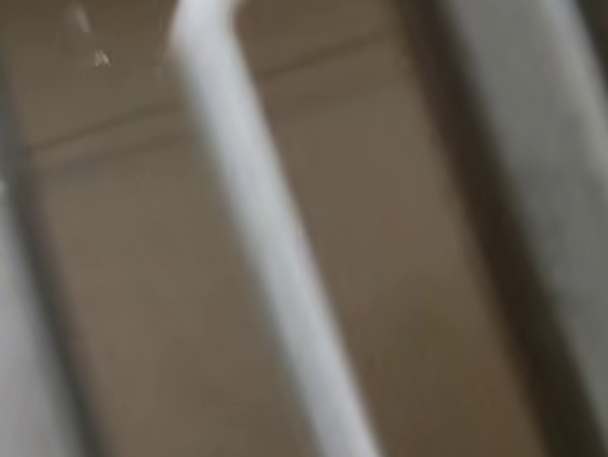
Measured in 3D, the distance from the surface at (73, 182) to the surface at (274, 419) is 0.086 m.
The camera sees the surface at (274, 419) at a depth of 0.365 m.
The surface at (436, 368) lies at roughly 0.376 m from the camera.
